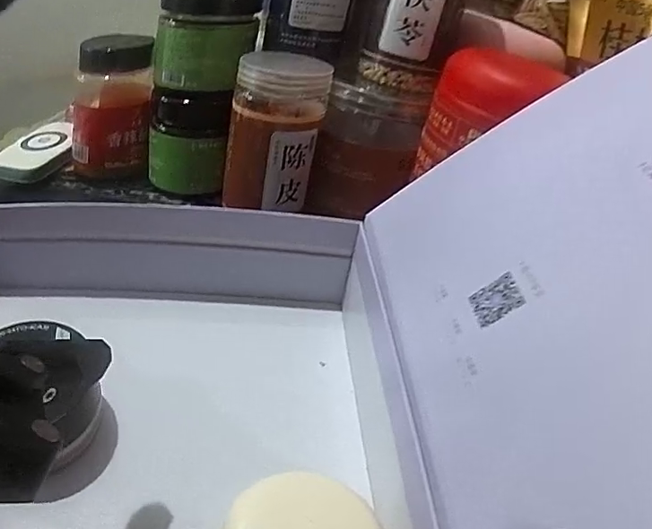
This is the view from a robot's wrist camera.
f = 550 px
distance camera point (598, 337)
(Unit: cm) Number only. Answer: 15.4
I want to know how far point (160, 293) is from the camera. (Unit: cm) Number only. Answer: 30.7
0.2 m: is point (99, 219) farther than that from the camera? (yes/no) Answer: yes
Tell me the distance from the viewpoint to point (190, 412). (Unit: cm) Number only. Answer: 24.2
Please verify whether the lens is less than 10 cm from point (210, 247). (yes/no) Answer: no
